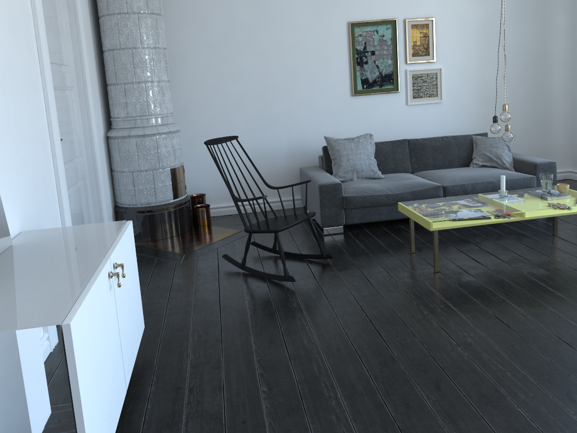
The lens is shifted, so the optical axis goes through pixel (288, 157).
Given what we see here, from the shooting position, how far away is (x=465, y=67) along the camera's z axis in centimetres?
576

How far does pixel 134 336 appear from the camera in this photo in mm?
2455

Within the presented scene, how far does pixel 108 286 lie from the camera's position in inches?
78.9

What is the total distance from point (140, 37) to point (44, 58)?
157cm

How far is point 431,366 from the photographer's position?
7.87 feet

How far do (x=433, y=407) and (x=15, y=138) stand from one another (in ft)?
7.93

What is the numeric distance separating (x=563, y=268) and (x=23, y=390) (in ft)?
11.0

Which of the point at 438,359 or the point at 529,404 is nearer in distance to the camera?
the point at 529,404

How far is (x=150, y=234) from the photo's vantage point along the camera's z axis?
4751 mm

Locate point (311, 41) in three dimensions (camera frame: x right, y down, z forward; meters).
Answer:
(0.25, -1.27, 5.45)

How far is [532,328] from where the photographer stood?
8.77ft

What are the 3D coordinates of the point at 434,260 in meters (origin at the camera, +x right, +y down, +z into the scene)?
(1.04, 0.74, 3.53)

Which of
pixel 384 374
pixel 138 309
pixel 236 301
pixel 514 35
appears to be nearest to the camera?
pixel 384 374

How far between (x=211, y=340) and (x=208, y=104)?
10.1 feet

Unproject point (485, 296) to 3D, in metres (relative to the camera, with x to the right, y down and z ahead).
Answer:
(1.23, 0.87, 3.09)

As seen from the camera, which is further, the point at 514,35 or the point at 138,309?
the point at 514,35

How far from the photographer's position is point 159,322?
10.0 feet

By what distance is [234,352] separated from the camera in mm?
2650

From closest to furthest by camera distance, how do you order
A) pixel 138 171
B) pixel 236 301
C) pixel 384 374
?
pixel 384 374, pixel 236 301, pixel 138 171

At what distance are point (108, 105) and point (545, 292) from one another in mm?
4183

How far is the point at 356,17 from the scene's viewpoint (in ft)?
18.0

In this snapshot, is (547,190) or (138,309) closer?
(138,309)

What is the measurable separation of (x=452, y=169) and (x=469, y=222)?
6.27 ft
